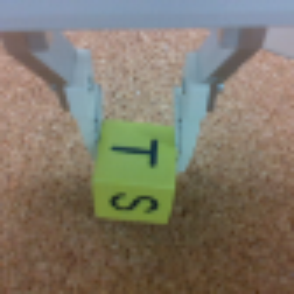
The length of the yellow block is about two inches.
